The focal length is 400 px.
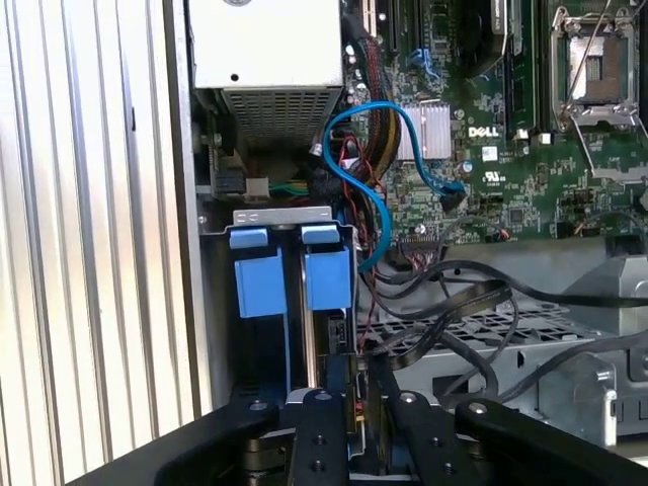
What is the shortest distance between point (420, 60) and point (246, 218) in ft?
0.725

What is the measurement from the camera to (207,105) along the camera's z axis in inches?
7.28

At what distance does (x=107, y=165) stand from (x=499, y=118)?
0.319m

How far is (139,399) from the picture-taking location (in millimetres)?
325

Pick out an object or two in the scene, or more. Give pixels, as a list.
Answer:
- blue cable (414, 136)
- black wire connector (450, 201)

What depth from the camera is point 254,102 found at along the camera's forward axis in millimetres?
186

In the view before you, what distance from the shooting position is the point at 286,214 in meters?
0.180

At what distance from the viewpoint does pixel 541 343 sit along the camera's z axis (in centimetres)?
26.4

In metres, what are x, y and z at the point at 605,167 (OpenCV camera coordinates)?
(0.248, -0.071, 0.348)

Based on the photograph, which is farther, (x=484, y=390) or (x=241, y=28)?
(x=484, y=390)

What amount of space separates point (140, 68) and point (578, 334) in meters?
0.381

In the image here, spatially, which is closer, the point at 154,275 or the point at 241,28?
the point at 241,28

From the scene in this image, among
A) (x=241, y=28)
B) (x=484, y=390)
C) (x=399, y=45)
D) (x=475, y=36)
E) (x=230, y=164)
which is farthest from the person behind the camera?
(x=399, y=45)

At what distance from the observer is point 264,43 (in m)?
0.165

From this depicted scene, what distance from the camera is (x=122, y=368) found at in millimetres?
323

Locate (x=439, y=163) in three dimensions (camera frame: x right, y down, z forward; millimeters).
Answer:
(95, -69, 327)

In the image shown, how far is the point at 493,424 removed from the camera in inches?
3.50

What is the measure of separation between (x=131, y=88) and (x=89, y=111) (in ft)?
0.120
